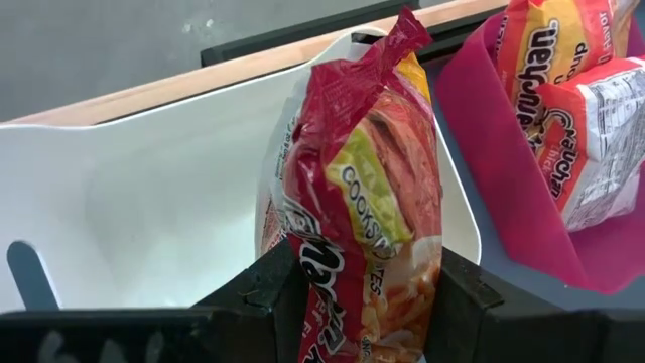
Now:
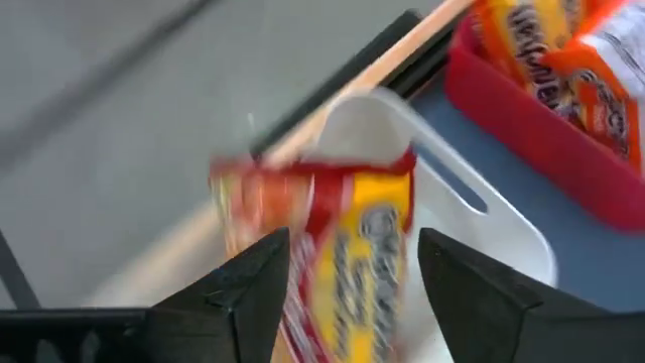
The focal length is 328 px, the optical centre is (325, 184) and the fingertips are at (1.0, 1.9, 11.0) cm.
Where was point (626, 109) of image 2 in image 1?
[576, 161]
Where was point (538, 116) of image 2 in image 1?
[511, 137]
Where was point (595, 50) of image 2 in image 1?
[583, 100]
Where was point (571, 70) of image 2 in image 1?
[555, 109]
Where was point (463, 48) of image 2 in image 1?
[481, 44]
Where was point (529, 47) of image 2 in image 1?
[533, 73]
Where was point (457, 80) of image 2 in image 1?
[455, 72]
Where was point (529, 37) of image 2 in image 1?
[538, 63]
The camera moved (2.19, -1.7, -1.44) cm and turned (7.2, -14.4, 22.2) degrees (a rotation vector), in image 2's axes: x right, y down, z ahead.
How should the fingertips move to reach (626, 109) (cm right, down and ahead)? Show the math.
Match in image 1: (576, 161)
Lens distortion: small
Corrected for the turn = (576, 161) rotated by (-7.2, 14.4, -22.2) degrees = (702, 67)
Shift in x = 702 − 626 = 76 px
Pixels from centre = 702 − 325 = 377 px
Depth = (focal length × move right − pixels from centre × move ahead) ÷ shift = (328 × 2.19 − 377 × (-1.44)) ÷ 76 = (718.32 − (-542.88)) ÷ 76 = 1261.2 ÷ 76 = 16.6 cm
Right of the camera ≈ 15.5 cm
Down from the camera ≈ -3.9 cm
From the fingertips = (right, down, depth) − fingertips = (15.5, -3.9, 16.6) − (1.0, 1.9, 11.0) = (14.5, -5.8, 5.6) cm
Between the fingers? no
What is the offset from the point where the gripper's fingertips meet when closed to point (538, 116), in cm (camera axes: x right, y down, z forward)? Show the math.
Match in image 1: (511, 137)
Lens distortion: small
Corrected for the turn = (511, 137) rotated by (-7.2, 14.4, -22.2) degrees = (600, 78)
Shift in x = 600 − 538 = 62 px
Pixels from centre = 600 − 325 = 275 px
Depth = (focal length × move right − pixels from centre × move ahead) ÷ shift = (328 × 2.19 − 275 × (-1.44)) ÷ 62 = (718.32 − (-396)) ÷ 62 = 1114.32 ÷ 62 = 18.0 cm
Right of the camera ≈ 11.9 cm
Down from the camera ≈ -3.8 cm
From the fingertips = (right, down, depth) − fingertips = (11.9, -3.8, 18.0) − (1.0, 1.9, 11.0) = (10.9, -5.7, 7.0) cm
Between the fingers? no
